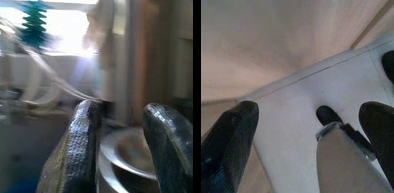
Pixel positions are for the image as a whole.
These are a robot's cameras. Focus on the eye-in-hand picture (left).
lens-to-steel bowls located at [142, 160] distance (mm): 249
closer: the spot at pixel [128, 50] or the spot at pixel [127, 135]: spot at pixel [127, 135]
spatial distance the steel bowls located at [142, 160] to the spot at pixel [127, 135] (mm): 34
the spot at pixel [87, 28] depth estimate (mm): 511
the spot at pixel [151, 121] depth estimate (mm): 89
